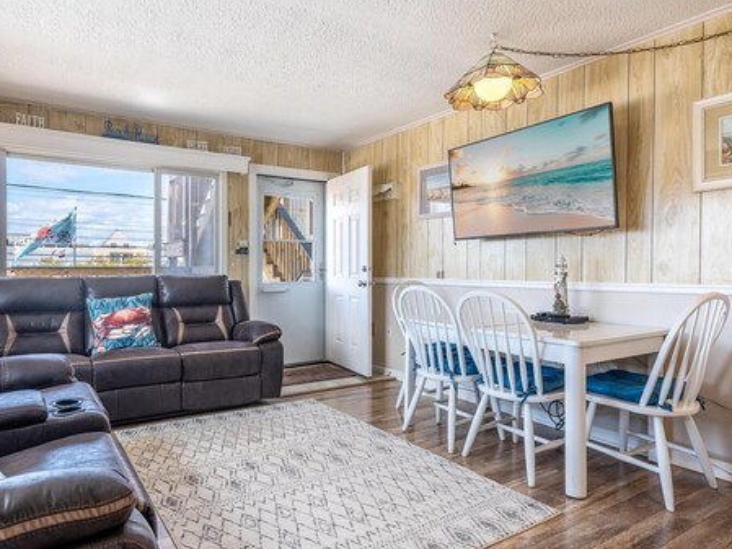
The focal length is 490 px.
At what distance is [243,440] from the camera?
9.29 feet

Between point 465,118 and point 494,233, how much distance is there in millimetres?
1053

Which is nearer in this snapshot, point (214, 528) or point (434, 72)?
point (214, 528)

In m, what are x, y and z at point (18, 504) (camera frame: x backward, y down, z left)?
(-0.82, 0.42, 0.64)

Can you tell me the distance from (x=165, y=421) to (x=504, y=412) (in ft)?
7.86

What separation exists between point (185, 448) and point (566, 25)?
10.5 ft

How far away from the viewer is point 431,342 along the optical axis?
3012mm

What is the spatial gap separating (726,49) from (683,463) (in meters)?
2.16

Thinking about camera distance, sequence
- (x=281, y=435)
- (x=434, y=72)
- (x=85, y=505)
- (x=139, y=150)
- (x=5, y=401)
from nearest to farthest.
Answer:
(x=85, y=505)
(x=5, y=401)
(x=281, y=435)
(x=434, y=72)
(x=139, y=150)

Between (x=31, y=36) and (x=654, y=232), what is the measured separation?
12.4 ft

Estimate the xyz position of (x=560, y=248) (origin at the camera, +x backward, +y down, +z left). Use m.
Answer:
(-3.42, -0.17, -1.28)

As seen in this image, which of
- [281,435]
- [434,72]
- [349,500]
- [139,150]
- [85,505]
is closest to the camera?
[85,505]

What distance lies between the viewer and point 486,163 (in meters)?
3.71

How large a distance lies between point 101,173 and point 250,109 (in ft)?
5.91

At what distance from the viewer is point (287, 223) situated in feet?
17.5

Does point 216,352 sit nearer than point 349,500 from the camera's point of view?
No

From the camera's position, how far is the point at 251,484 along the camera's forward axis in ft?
7.35

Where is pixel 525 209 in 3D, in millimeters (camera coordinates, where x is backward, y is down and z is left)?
(-3458, -434, -1068)

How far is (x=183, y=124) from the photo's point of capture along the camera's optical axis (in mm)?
4487

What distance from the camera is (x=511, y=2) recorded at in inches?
103

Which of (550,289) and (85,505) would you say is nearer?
(85,505)

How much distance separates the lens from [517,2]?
2.61 metres

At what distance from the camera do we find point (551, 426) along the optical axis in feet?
10.9
